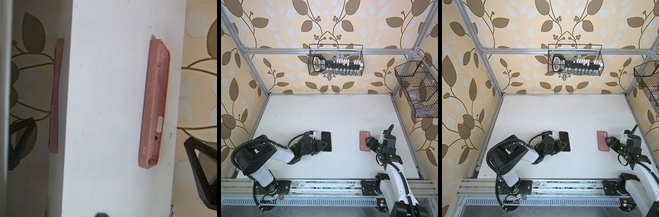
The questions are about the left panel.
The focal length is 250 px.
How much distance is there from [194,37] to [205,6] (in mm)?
74

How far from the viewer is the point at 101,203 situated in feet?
0.699

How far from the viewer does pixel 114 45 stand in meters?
0.205

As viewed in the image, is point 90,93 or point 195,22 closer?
point 90,93

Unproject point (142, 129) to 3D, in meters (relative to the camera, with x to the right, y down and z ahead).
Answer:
(0.037, 0.022, 0.323)

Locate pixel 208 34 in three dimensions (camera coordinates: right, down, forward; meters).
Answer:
(0.232, -0.172, 0.679)

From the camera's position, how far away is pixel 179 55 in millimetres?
584

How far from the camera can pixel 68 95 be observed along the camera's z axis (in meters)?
0.146

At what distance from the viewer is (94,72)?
0.175 metres

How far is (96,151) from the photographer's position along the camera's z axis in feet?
0.630

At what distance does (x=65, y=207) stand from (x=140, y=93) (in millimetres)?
174

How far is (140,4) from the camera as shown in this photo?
27.0cm

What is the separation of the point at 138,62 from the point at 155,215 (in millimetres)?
275

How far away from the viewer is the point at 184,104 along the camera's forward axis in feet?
2.297

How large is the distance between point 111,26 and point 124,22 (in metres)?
0.032

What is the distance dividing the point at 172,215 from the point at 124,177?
469 mm

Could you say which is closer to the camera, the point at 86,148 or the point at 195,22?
the point at 86,148

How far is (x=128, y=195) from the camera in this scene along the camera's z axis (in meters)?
0.287

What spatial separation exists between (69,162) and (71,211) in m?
0.033

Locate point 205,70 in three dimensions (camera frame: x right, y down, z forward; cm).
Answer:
(22.4, -9.1, 68.4)
